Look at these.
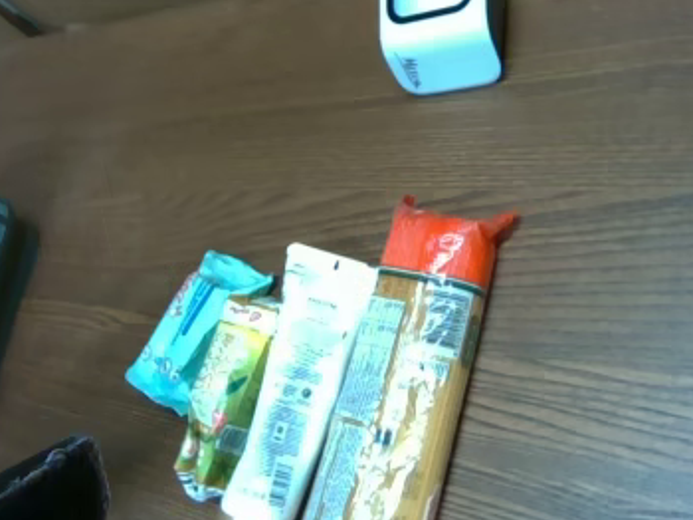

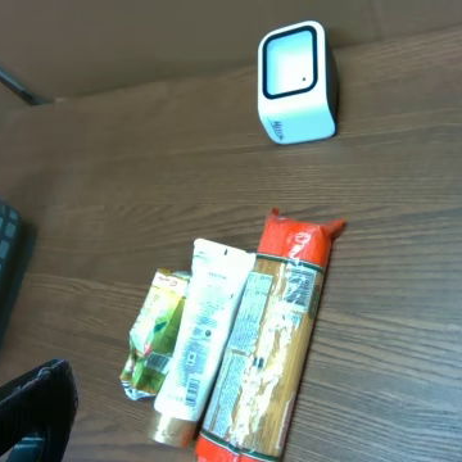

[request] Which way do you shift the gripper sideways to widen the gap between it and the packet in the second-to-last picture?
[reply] right
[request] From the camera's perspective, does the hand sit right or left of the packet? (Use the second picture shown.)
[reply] right
